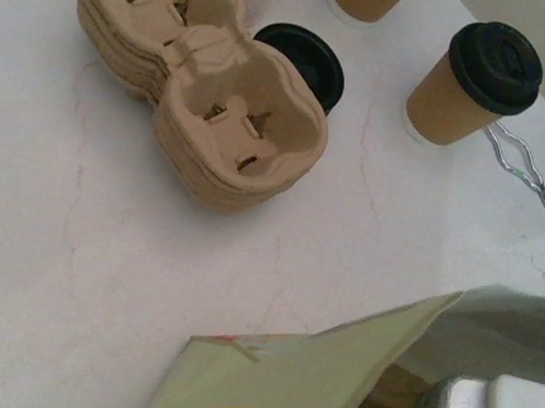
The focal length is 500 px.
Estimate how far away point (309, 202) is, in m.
0.432
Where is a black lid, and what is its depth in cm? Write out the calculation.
Location: (495, 62)
Edges: (461, 31), (533, 103)
Size in pixels = √((533 - 461)² + (103 - 31)²) = 102 px
True size ≈ 8.7 cm
Depth = focal length · true size / size in pixels = 500 · 8.7 / 102 = 42.6 cm
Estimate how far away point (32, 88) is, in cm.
38.5
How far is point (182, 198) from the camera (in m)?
0.395
